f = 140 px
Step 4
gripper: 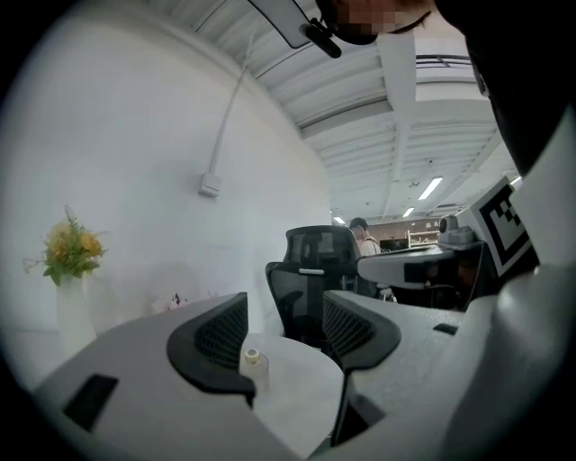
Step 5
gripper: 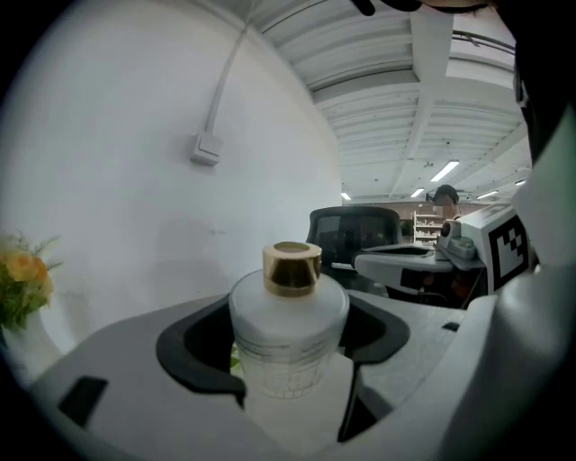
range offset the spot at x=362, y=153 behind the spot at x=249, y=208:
1.69 m.
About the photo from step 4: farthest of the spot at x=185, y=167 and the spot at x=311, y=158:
The spot at x=311, y=158.
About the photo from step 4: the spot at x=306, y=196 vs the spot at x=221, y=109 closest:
The spot at x=221, y=109.
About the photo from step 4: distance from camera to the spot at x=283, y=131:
1.07 m.
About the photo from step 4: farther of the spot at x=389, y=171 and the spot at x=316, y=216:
The spot at x=389, y=171.
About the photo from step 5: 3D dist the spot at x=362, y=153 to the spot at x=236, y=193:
2.75 m.
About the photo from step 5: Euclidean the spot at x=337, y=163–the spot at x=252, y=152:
1.61 m.
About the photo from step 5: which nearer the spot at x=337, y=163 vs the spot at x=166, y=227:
The spot at x=166, y=227.
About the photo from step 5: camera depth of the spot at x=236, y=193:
0.47 m.
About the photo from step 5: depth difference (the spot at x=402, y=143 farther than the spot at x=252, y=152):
1.17 m.
